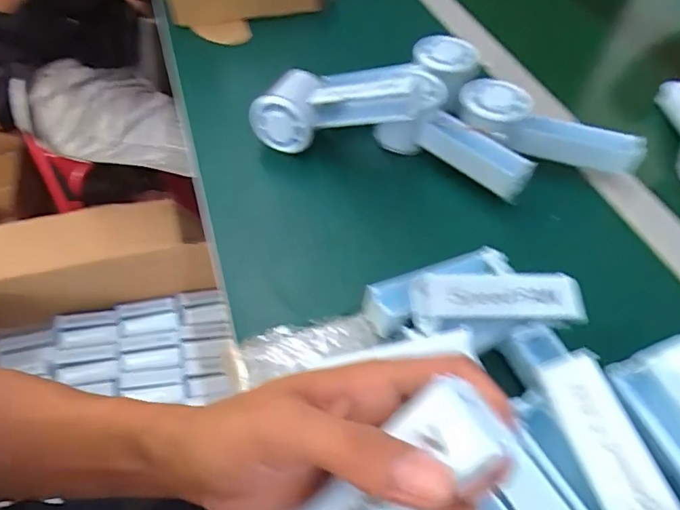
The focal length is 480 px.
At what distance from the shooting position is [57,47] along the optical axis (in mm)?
722

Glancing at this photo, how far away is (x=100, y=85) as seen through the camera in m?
0.781

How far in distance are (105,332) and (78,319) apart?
0.062m

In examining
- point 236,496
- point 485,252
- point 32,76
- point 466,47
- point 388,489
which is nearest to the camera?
point 388,489

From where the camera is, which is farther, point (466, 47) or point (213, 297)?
point (213, 297)

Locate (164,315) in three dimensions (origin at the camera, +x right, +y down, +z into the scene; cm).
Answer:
(-31.2, 10.7, 83.6)

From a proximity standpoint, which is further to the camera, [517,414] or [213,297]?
[213,297]

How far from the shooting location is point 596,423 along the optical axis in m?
0.275

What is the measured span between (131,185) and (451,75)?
3.719 feet

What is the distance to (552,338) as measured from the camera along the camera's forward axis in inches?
13.26

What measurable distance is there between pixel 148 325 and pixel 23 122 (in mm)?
412

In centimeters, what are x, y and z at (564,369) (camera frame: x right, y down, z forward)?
(12.6, 6.5, 28.6)

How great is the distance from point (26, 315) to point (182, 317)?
0.910ft

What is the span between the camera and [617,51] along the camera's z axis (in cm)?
193.7

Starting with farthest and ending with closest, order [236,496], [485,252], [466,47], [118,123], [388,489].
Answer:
[118,123], [466,47], [485,252], [236,496], [388,489]

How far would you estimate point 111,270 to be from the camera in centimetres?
75.6

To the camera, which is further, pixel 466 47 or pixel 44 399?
pixel 466 47

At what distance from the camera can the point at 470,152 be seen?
443mm

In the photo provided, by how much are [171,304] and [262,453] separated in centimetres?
72.6

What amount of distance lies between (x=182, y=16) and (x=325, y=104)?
0.439 meters

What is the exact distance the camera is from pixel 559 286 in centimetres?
33.6

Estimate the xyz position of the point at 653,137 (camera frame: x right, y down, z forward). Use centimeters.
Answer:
(36.2, -13.7, 60.0)

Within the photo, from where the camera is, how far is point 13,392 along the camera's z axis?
0.305 metres
